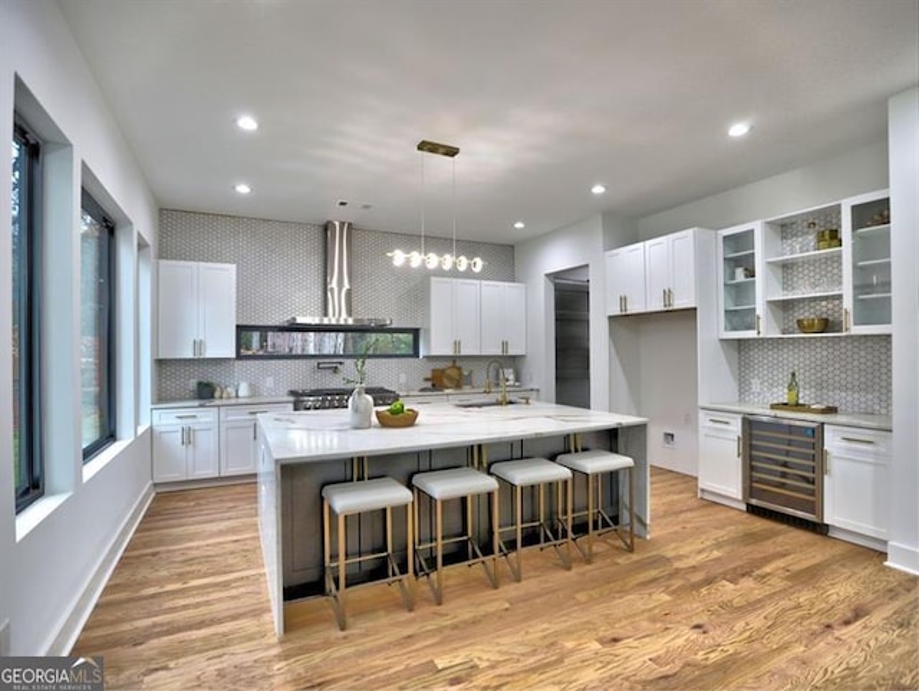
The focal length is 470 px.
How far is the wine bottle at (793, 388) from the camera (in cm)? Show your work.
Edges: (793, 371), (792, 405)
Physical span ≈ 28.3 cm
Apparent span = √((793 - 792)² + (405 - 371)²) = 34 px
Distance = focal length × physical span / apparent span = 470 × 28.3 / 34 = 391.2 cm
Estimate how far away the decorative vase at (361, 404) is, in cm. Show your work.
Edges: (361, 384), (361, 429)
Physical span ≈ 28.8 cm
Apparent span = 429 - 384 = 45 px
Distance = focal length × physical span / apparent span = 470 × 28.8 / 45 = 300.8 cm
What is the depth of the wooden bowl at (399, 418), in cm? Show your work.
Edges: (376, 418), (418, 416)
Physical span ≈ 27.0 cm
Apparent span = √((418 - 376)² + (418 - 416)²) = 42 px
Distance = focal length × physical span / apparent span = 470 × 27.0 / 42 = 302.1 cm
